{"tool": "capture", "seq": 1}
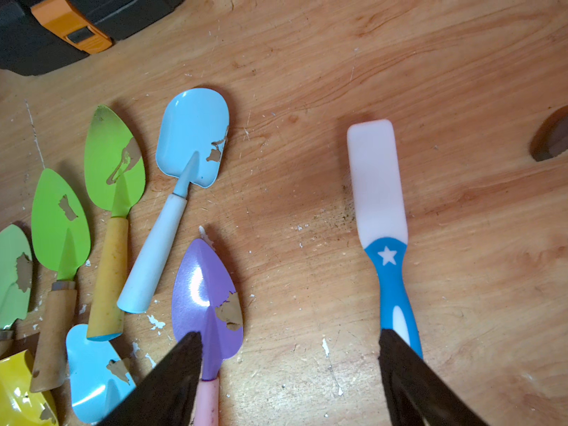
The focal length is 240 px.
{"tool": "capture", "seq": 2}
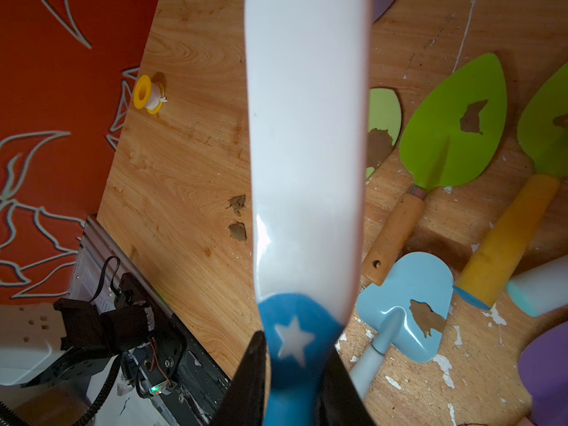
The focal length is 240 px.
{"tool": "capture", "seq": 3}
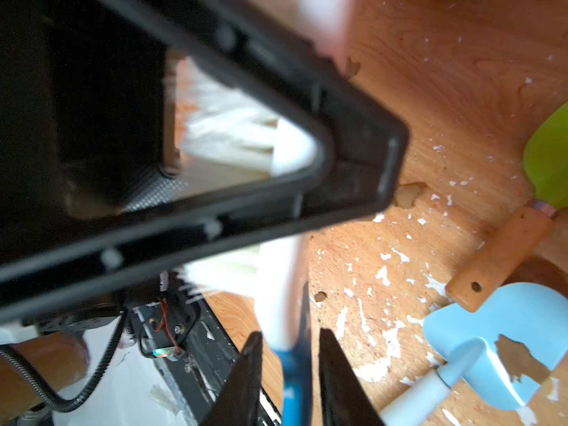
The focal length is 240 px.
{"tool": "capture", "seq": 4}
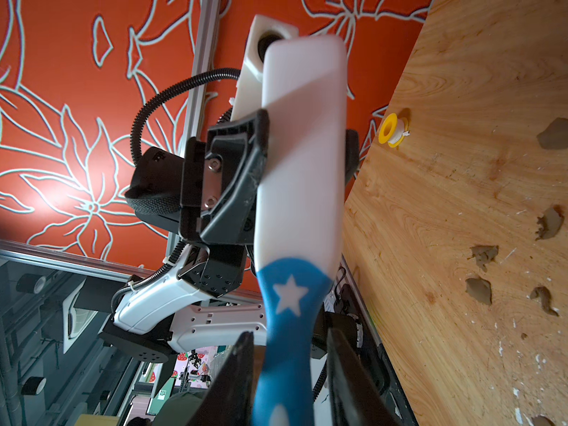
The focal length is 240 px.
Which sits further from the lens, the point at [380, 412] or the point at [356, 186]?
The point at [356, 186].
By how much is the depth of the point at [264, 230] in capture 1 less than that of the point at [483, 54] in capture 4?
9.5 centimeters.
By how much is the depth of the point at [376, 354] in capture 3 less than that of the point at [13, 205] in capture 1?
6.6 centimeters.
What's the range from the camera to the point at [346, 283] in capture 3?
24.3 centimeters.
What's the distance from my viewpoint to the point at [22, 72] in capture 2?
41.9 centimeters.
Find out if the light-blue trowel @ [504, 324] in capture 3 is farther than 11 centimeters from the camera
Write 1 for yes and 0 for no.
1
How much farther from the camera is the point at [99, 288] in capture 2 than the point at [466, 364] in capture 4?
20.4 centimeters.
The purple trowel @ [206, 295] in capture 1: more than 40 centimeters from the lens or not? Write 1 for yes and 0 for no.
0
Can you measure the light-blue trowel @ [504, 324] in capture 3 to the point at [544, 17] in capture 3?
22.4 centimeters.
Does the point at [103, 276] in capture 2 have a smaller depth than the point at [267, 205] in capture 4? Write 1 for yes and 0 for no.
0
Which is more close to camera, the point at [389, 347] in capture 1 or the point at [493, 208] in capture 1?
The point at [389, 347] in capture 1.
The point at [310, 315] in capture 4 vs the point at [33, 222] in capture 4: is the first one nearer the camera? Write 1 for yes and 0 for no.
1
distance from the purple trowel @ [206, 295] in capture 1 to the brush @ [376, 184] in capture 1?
17.3 centimeters.
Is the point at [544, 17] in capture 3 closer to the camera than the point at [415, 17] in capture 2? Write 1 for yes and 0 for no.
1
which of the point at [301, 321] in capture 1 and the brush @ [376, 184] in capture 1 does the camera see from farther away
The point at [301, 321] in capture 1.
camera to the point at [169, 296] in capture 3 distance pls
38.1 centimeters.
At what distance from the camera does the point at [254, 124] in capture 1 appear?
23.4 centimeters.
